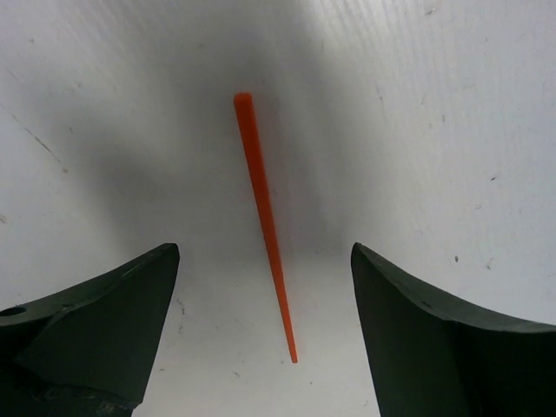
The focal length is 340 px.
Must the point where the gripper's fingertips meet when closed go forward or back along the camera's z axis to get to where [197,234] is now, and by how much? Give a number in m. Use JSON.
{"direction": "forward", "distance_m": 0.021}

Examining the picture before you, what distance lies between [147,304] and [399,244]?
0.13 m

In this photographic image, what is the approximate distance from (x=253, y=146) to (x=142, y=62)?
0.05 meters

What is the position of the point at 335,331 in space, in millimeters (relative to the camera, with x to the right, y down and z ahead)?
(38, 78, 224)

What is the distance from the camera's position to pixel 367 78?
0.416 feet

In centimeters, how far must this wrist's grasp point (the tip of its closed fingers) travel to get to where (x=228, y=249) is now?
3.4

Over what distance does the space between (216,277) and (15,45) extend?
132 mm

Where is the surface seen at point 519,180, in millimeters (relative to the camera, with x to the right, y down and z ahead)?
(112, -15, 156)

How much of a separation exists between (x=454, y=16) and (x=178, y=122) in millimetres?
107

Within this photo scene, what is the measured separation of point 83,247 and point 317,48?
147 millimetres

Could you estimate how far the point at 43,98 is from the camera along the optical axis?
128 millimetres

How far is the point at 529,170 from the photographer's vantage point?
0.15m

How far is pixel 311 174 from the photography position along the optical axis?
151 millimetres

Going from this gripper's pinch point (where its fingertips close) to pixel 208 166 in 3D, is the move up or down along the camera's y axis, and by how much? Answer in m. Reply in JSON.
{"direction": "up", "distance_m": 0.037}

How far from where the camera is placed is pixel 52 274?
0.608 ft

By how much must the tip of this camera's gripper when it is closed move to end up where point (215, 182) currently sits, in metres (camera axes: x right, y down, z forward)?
(-0.022, -0.030, 0.003)

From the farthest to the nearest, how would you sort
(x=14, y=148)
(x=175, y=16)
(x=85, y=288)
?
(x=14, y=148) > (x=175, y=16) > (x=85, y=288)

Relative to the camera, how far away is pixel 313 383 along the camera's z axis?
0.27 meters

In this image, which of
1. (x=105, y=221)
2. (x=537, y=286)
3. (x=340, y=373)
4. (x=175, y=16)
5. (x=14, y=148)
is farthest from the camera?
(x=340, y=373)

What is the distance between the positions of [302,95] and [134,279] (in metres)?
0.09

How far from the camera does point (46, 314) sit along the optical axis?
0.233ft

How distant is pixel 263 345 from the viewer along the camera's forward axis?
0.23 m

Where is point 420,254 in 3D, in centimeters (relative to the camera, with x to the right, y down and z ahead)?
(7.6, 2.2, 18.3)

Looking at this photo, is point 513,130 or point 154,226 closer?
point 513,130

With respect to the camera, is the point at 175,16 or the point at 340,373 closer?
the point at 175,16

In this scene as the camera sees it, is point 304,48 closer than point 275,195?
Yes

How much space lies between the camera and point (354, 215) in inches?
6.52
